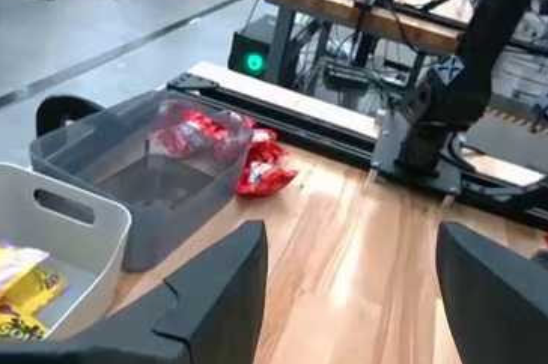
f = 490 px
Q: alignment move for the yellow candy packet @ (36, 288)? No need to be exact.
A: 22 centimeters to the left, 16 centimeters down
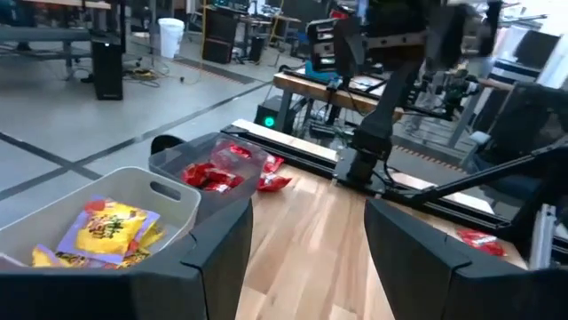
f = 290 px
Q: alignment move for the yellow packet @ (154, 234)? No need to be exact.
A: 20 centimeters to the left, 18 centimeters down
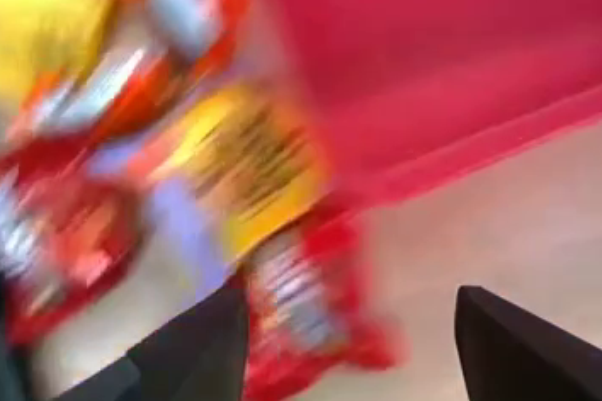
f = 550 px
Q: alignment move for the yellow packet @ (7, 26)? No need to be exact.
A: 12 centimeters to the left, 5 centimeters up
